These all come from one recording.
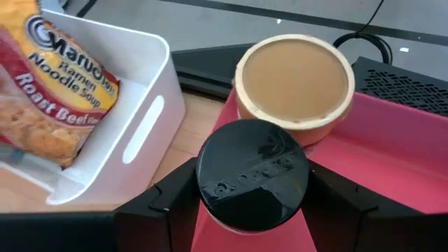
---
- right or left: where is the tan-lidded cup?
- Right
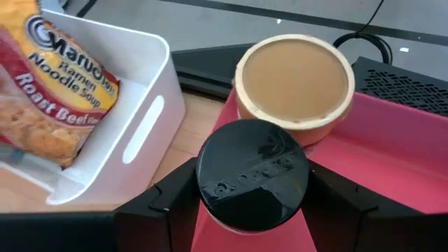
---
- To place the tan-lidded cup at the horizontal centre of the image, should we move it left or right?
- Left
